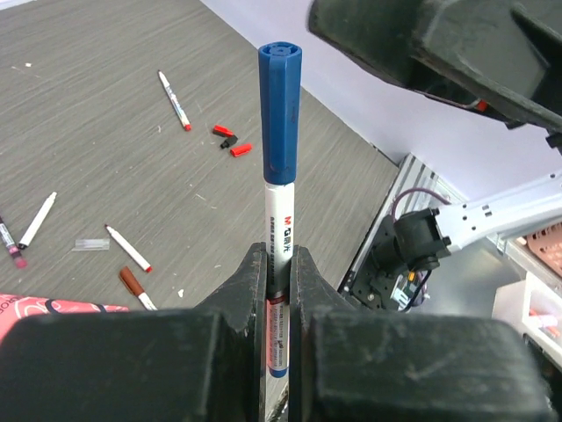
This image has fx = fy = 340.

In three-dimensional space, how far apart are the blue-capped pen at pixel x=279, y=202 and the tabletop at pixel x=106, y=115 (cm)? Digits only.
52.4
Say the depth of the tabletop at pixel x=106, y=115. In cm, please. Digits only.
53.7
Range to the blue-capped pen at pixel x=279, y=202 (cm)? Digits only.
11.6
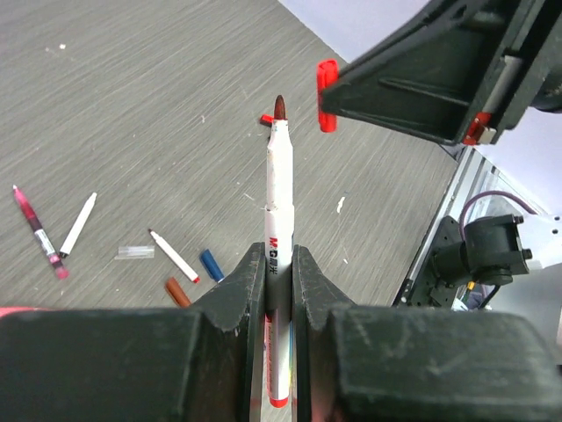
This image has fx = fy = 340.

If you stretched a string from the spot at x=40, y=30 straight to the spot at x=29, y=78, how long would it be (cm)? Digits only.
8.2
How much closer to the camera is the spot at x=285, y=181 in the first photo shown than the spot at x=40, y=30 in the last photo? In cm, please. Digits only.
35.5
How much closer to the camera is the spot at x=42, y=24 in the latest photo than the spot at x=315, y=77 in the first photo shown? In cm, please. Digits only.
30.3
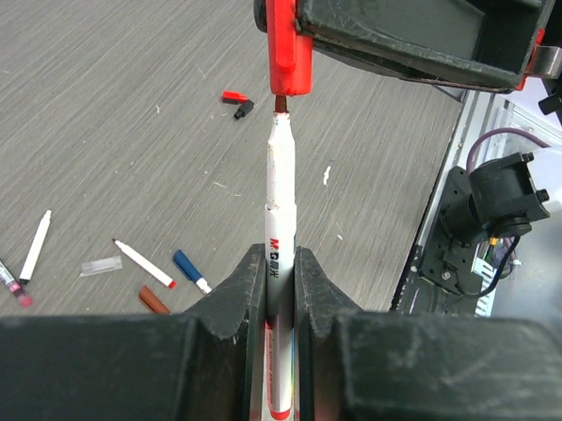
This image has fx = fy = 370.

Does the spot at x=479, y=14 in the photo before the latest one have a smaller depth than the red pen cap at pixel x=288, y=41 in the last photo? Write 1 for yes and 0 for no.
0
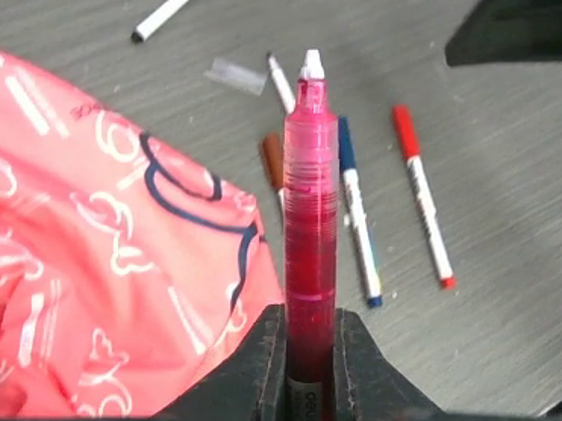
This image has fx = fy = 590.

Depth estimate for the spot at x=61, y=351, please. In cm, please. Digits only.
29.2
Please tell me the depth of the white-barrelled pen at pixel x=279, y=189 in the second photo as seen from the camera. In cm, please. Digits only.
10.8
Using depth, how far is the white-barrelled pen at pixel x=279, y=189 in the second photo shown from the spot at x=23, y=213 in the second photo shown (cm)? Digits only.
39.4
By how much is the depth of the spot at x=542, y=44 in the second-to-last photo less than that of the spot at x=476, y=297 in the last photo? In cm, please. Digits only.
30.3
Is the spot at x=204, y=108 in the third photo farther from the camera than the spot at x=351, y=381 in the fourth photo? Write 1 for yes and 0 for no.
1
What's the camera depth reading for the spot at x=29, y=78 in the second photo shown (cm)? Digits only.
43.8
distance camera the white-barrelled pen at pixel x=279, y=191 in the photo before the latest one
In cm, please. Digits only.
11.1
